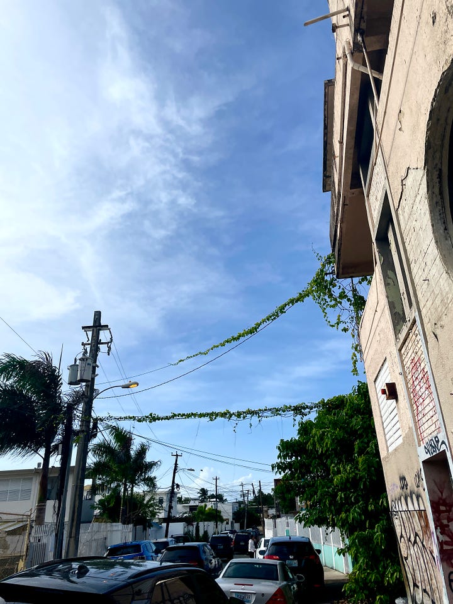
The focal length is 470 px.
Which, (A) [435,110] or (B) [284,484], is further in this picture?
(B) [284,484]

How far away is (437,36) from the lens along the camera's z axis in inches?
148

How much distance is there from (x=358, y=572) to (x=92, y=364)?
1119 cm

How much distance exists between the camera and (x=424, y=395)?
16.9 ft

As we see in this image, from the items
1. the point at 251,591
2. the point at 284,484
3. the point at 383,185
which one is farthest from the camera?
the point at 284,484

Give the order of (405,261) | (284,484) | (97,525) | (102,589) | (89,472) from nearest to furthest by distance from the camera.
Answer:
1. (102,589)
2. (405,261)
3. (284,484)
4. (97,525)
5. (89,472)

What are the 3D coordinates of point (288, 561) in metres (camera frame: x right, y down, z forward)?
(1.64, 6.88, 12.47)

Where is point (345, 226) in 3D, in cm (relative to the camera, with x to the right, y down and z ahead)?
(229, -144, 902)

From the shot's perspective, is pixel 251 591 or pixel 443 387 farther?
pixel 251 591

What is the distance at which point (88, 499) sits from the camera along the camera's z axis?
37406 mm

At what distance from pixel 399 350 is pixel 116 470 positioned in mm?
29236

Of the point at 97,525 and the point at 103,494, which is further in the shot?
the point at 103,494

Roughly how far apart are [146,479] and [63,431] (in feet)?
68.1

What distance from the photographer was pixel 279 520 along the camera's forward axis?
37.8 m

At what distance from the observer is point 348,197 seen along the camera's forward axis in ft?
26.7

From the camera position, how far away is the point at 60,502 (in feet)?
51.7

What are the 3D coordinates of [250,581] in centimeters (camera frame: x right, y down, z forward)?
(42, 498, 838)

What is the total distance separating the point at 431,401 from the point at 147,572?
125 inches

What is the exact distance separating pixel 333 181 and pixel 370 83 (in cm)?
314

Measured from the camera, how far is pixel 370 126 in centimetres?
714

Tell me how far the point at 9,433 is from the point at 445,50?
23125 mm

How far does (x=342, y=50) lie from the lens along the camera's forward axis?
6.90 meters

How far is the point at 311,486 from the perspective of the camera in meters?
11.8
